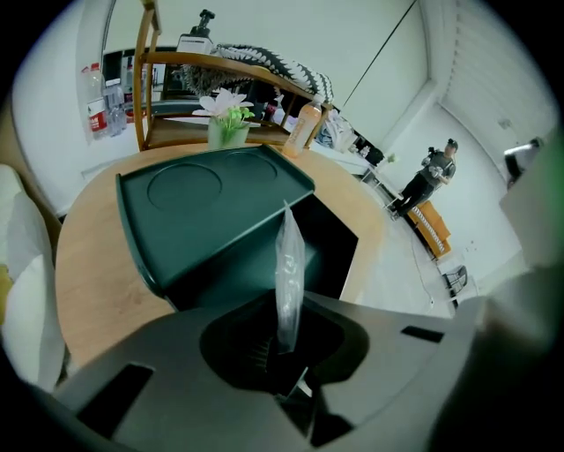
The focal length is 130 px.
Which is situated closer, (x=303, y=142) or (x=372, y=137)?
(x=303, y=142)

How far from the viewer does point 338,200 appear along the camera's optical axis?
0.398m

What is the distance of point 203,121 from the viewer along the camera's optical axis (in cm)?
43.9

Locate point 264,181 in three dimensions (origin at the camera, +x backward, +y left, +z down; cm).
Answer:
(-18.7, 2.3, -6.4)

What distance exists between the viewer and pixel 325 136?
3.404 feet

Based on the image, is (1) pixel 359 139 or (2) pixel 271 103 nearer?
(2) pixel 271 103

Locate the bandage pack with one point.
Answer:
(288, 257)

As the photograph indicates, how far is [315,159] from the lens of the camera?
0.545 meters

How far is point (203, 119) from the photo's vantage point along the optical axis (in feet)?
1.459

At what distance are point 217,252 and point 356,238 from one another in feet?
0.724

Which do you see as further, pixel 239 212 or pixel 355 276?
pixel 355 276

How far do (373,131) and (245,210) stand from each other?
2.528m

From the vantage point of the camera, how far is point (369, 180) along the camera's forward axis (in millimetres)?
2170

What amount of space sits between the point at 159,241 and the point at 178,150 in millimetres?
298

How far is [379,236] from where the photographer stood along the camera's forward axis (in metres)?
0.386

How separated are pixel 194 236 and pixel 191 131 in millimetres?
479

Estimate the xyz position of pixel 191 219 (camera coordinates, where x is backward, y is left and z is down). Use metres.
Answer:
(-0.113, 0.085, -0.006)

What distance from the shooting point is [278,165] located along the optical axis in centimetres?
23.0
